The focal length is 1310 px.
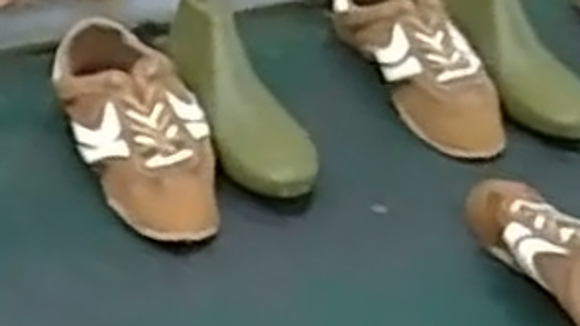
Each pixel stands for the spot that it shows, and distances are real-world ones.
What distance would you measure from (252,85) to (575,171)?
298 millimetres

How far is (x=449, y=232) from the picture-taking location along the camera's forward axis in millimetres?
1074

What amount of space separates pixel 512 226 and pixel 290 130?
201 mm

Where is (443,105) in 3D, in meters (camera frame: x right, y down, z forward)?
(0.136, -0.052, 1.177)

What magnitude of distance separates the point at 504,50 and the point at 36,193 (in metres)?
0.45

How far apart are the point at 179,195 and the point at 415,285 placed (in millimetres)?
197

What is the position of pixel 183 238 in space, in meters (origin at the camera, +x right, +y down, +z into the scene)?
(-0.082, 0.059, 1.014)

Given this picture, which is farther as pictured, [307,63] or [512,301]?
[307,63]

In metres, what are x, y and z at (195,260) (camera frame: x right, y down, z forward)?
(-0.073, 0.075, 1.012)

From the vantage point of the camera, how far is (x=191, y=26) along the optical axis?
3.870 ft

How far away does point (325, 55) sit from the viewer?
1281 mm

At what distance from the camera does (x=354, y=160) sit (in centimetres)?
114.7

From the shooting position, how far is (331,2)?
128.4 centimetres

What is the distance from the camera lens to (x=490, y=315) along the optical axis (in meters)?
0.99

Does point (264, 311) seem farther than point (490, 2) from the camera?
No

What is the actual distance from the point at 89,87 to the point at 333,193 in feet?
0.74

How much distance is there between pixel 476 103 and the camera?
1176mm

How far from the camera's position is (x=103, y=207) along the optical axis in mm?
1052

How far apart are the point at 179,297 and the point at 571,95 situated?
0.42 m

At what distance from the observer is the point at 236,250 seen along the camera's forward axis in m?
1.03

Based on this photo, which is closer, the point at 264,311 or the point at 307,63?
the point at 264,311
